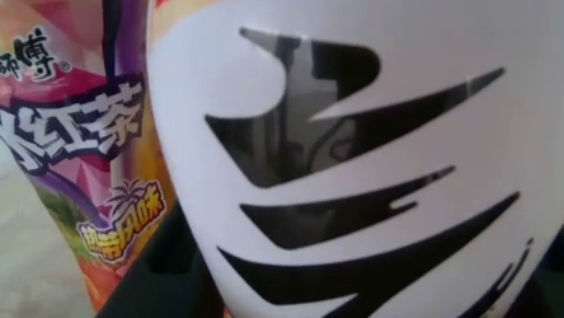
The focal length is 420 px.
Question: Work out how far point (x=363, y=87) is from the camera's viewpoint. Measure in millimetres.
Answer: Maybe 47 millimetres.

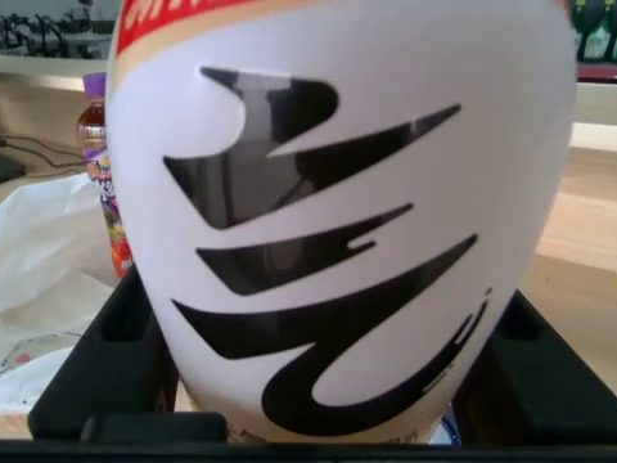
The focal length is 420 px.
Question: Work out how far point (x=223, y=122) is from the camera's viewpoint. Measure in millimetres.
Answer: Maybe 49 millimetres.

